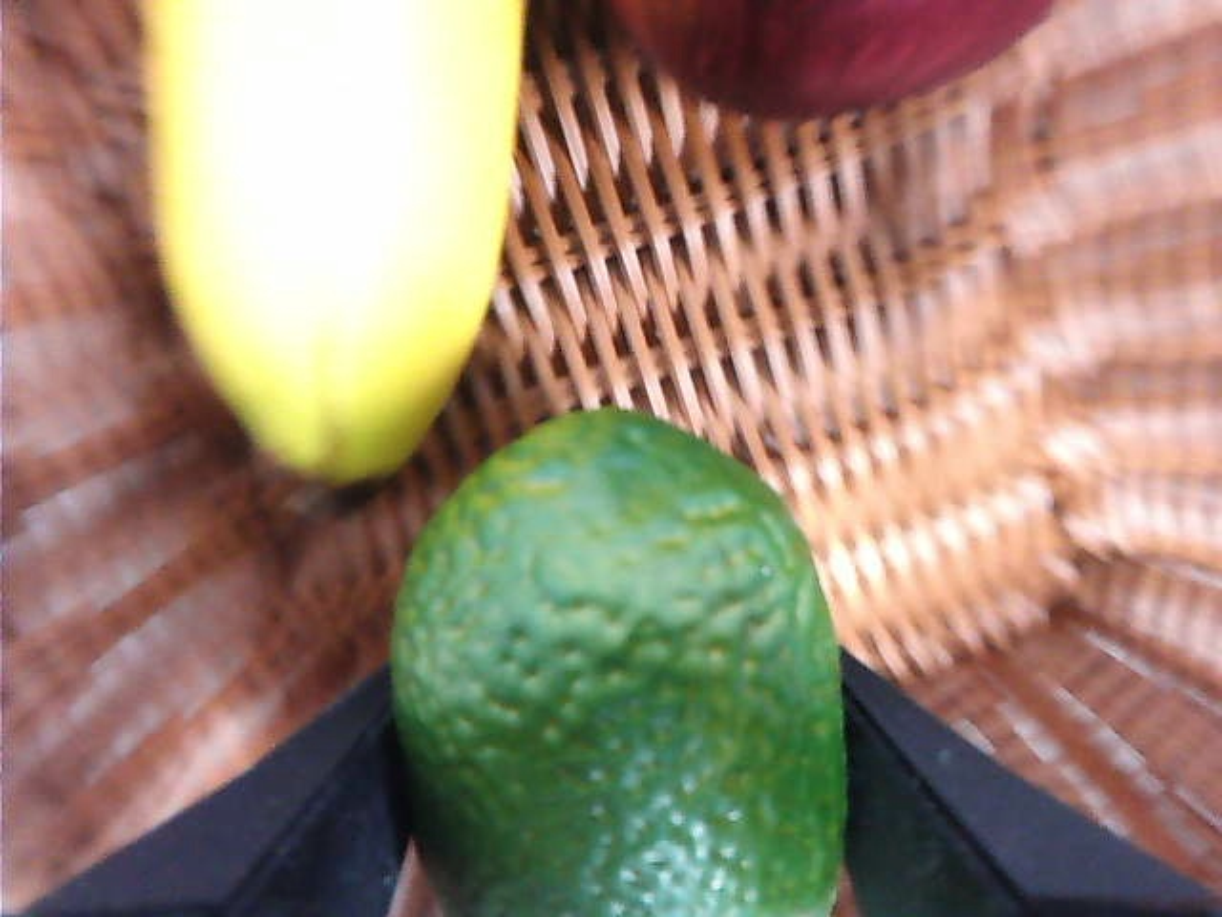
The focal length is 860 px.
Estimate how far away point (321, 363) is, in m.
0.106
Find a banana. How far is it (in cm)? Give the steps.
Location: (335, 211)
Edge pixels: (157, 241), (503, 241)
Apparent size = 503 − 157 = 346 px
Physical size ≈ 4.2 cm
Depth = focal length × physical size ÷ apparent size = 860 × 4.2 ÷ 346 = 10.4 cm
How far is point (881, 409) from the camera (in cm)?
15.2
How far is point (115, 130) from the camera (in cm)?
13.1
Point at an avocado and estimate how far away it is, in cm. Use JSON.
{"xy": [623, 669], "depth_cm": 8.0}
